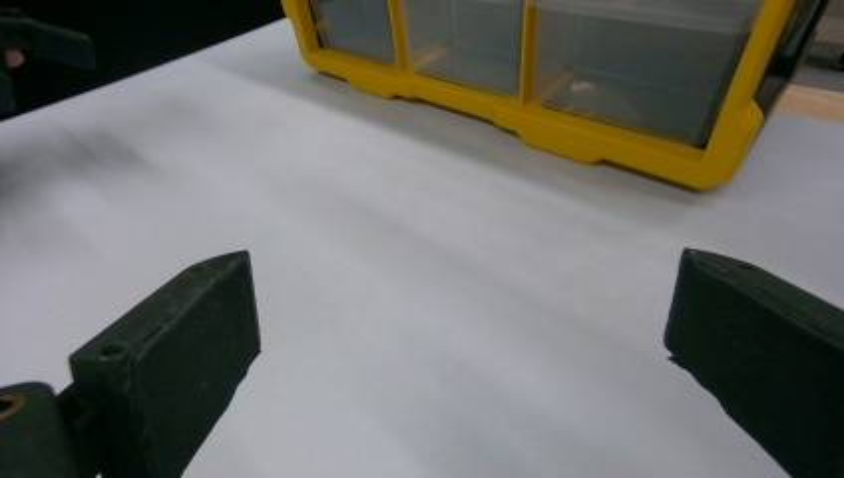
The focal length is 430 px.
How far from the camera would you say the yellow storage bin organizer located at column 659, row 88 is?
23.7 cm
